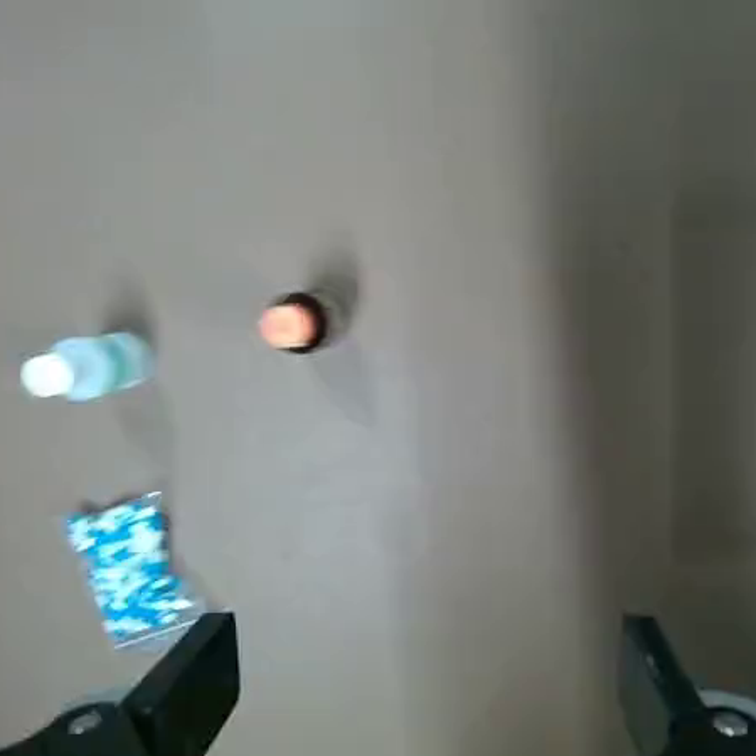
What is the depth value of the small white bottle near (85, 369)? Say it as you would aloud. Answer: Forty-six centimetres
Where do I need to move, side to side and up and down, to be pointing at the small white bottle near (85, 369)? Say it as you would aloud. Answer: Twenty-seven centimetres to the left, four centimetres up
